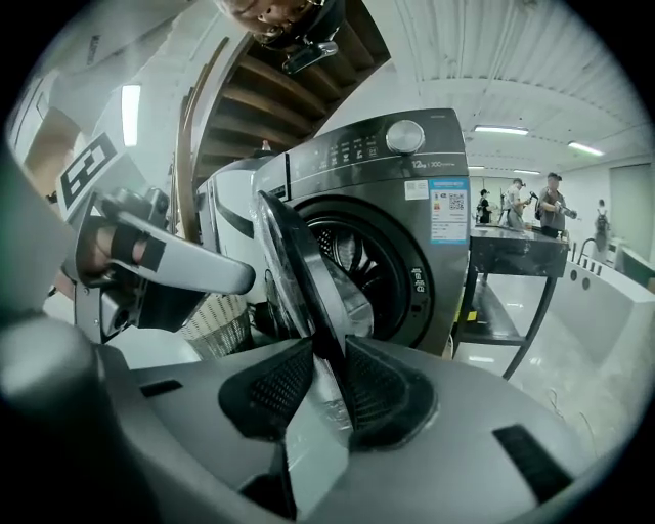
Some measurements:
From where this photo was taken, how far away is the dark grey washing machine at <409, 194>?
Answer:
Looks like 24 cm.
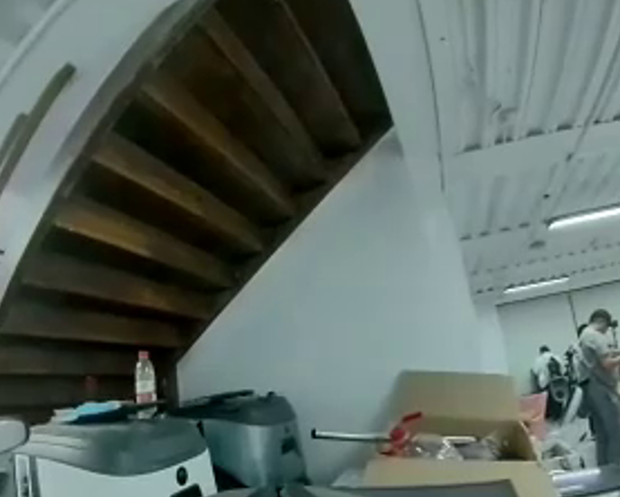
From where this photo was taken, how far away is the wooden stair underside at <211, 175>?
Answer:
Looks like 150 cm.
